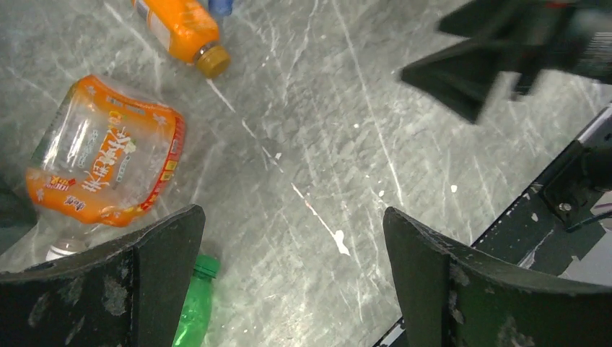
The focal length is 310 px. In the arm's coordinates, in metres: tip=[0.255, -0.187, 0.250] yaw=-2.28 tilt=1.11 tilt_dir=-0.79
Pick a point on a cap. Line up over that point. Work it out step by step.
Cap: at (213, 61)
Where the gripper would land: (265, 229)
Gap right in the picture ≈ -0.070 m
Gap up in the picture ≈ 0.186 m
Picture right, in the arm's axes = (cos(yaw), sin(yaw)) = (cos(-2.28), sin(-2.28)) = (-0.651, -0.759)
Picture up, in the arm's axes = (-sin(yaw), cos(yaw)) = (0.759, -0.651)
Move = gap right * picture right + gap up * picture up = -0.070 * (-0.651, -0.759) + 0.186 * (0.759, -0.651) = (0.187, -0.068) m
New position = tip + move = (0.255, -0.187) + (0.187, -0.068) = (0.442, -0.255) m
Distance to move = sqrt(0.187^2 + (-0.068)^2) = 0.199 m
Lined up before moving (within 0.02 m)? 0.199 >= 0.02, so no
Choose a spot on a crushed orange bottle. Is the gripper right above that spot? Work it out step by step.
Crushed orange bottle: at (183, 27)
Where the gripper would land: (265, 229)
Gap right in the picture ≈ -0.102 m
Gap up in the picture ≈ 0.214 m
Picture right, in the arm's axes = (cos(yaw), sin(yaw)) = (cos(-2.28), sin(-2.28)) = (-0.651, -0.759)
Picture up, in the arm's axes = (-sin(yaw), cos(yaw)) = (0.759, -0.651)
Move = gap right * picture right + gap up * picture up = -0.102 * (-0.651, -0.759) + 0.214 * (0.759, -0.651) = (0.229, -0.062) m
New position = tip + move = (0.255, -0.187) + (0.229, -0.062) = (0.484, -0.249) m
Distance to move = sqrt(0.229^2 + (-0.062)^2) = 0.237 m
Lined up (within 0.02 m)? 0.237 >= 0.02, so no
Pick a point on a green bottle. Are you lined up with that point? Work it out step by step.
Green bottle: at (194, 319)
Where the gripper would land: (265, 229)
Gap right in the picture ≈ -0.070 m
Gap up in the picture ≈ -0.093 m
Picture right, in the arm's axes = (cos(yaw), sin(yaw)) = (cos(-2.28), sin(-2.28)) = (-0.651, -0.759)
Picture up, in the arm's axes = (-sin(yaw), cos(yaw)) = (0.759, -0.651)
Move = gap right * picture right + gap up * picture up = -0.070 * (-0.651, -0.759) + (-0.093) * (0.759, -0.651) = (-0.025, 0.114) m
New position = tip + move = (0.255, -0.187) + (-0.025, 0.114) = (0.230, -0.073) m
Distance to move = sqrt((-0.025)^2 + 0.114^2) = 0.117 m
Lined up (within 0.02 m)? 0.117 >= 0.02, so no
